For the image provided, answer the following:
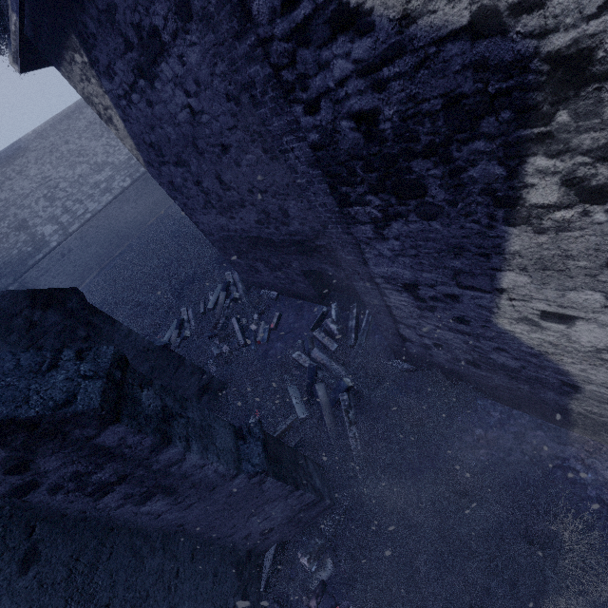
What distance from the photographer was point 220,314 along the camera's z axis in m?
9.35

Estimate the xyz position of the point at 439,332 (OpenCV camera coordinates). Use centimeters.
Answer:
(179, 37, 402)

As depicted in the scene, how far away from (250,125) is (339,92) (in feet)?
7.55

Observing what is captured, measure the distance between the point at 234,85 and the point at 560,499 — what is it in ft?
20.4

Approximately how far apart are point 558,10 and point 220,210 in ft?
20.6

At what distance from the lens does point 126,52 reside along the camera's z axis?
4.42 metres

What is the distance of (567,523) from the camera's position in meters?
3.26

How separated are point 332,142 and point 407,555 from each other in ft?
15.5

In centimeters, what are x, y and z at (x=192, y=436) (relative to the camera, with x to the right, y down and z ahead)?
(-107, 127, 292)

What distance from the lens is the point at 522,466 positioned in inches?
157

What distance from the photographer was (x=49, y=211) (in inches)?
867

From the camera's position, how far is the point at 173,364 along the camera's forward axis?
20.2ft

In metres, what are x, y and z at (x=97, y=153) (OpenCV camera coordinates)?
(-16.29, -11.87, 23.97)

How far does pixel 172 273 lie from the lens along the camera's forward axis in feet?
45.6

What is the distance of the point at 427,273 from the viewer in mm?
3236

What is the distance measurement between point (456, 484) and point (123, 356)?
14.3 ft

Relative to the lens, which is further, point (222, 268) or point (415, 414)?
point (222, 268)

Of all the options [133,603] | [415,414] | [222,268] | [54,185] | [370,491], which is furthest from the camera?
[54,185]

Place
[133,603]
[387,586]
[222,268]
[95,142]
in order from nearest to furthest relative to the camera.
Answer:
[133,603]
[387,586]
[222,268]
[95,142]

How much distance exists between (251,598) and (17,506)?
10.7ft

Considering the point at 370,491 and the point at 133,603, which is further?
the point at 370,491

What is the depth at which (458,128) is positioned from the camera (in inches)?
76.6

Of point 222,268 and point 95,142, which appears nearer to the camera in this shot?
point 222,268
